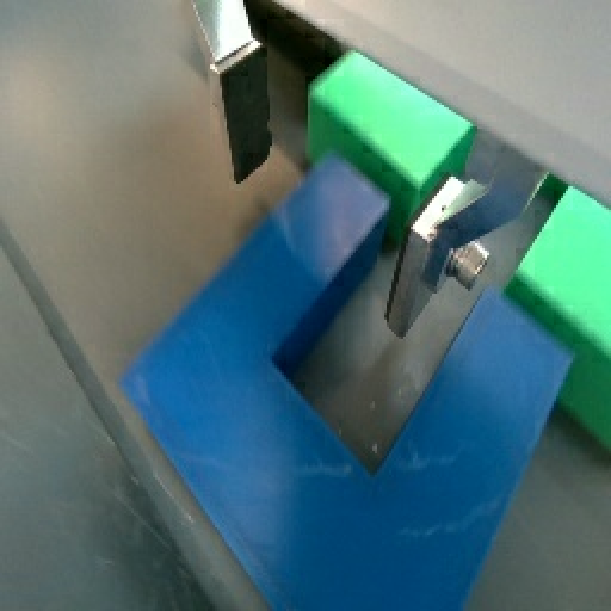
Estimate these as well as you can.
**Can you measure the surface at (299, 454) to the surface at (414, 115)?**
The actual distance between the surface at (299, 454) and the surface at (414, 115) is close to 11.7 cm.

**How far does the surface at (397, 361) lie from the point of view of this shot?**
In camera coordinates, the surface at (397, 361) has a depth of 14.7 cm.

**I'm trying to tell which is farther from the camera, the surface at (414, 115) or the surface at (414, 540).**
Of the surface at (414, 115) and the surface at (414, 540), the more remote from the camera is the surface at (414, 115).

